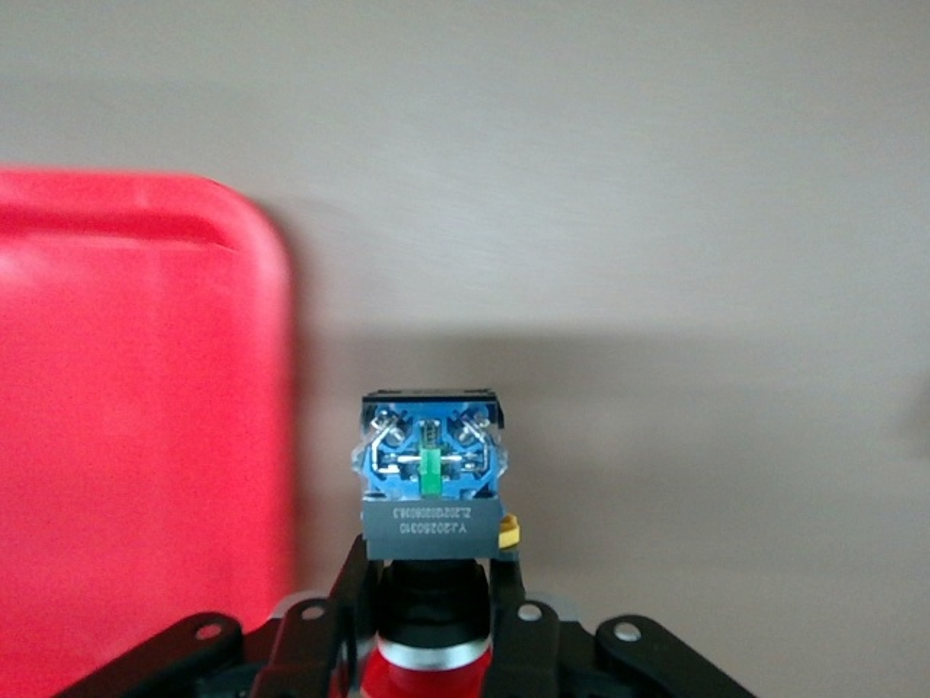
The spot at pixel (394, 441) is 11.0 cm above the work surface.
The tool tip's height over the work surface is 8.3 cm.
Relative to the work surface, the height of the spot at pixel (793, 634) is 0.0 cm.
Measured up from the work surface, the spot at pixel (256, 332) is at 2.8 cm.
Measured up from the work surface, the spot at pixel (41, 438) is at 0.0 cm.
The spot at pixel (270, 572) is 2.7 cm above the work surface.
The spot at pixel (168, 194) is 2.7 cm above the work surface.
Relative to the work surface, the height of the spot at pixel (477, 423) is 10.8 cm.
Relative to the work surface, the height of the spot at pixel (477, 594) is 10.9 cm.
